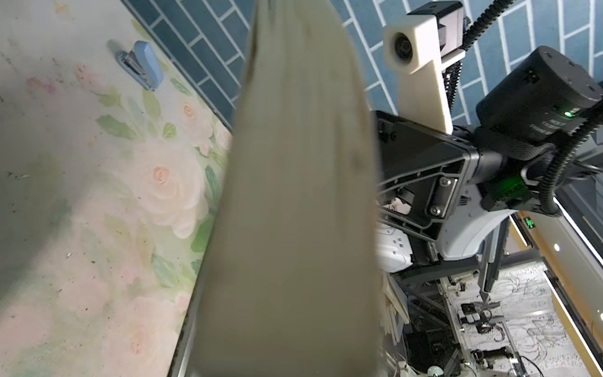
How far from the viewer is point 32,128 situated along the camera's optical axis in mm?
288

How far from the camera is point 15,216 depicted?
0.250 meters

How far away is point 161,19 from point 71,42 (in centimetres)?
22.5

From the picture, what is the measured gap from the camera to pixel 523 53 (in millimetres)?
571

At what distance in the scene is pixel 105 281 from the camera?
0.300 metres

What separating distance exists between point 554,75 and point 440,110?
0.267ft

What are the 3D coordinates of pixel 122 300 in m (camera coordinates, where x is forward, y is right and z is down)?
(0.311, -0.189, 0.110)

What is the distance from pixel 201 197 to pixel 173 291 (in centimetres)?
14.9

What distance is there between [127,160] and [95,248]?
0.116 metres

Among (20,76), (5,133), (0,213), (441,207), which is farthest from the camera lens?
(20,76)

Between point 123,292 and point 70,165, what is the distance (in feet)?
0.453

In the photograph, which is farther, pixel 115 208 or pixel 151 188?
pixel 151 188

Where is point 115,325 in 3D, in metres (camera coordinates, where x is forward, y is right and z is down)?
(0.295, -0.188, 0.128)

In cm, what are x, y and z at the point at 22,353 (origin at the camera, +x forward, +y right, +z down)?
(22.4, -21.9, 12.0)

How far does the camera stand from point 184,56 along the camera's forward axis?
592 millimetres

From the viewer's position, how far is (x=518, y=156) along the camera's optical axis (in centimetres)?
25.5

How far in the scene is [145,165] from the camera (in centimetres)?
39.8

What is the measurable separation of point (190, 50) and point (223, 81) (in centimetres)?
8.1

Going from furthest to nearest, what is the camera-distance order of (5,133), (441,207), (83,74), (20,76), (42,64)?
(83,74) → (42,64) → (20,76) → (5,133) → (441,207)

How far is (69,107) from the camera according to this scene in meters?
0.331

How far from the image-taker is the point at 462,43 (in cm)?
21.6

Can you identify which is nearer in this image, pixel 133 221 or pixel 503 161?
pixel 503 161

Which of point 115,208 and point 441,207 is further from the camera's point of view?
point 115,208
